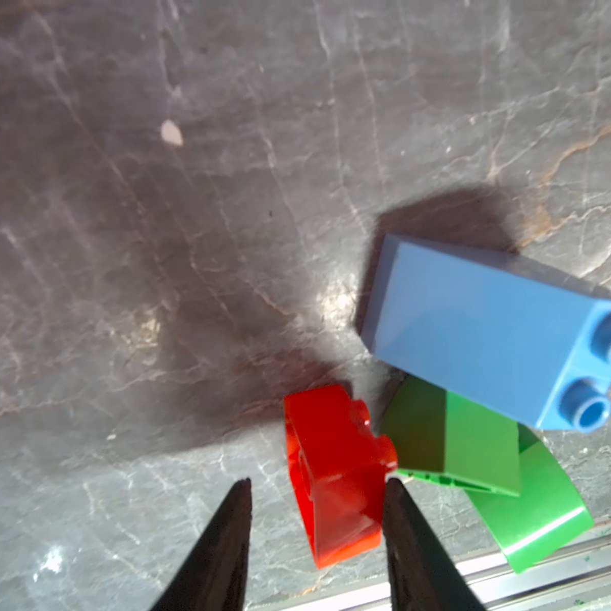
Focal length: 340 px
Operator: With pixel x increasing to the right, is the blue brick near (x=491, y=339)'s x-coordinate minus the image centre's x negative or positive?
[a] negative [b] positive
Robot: b
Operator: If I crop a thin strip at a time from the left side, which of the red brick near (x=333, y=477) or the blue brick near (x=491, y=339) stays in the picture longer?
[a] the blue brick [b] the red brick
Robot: a
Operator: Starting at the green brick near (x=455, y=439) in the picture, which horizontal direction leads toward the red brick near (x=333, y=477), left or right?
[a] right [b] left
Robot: b
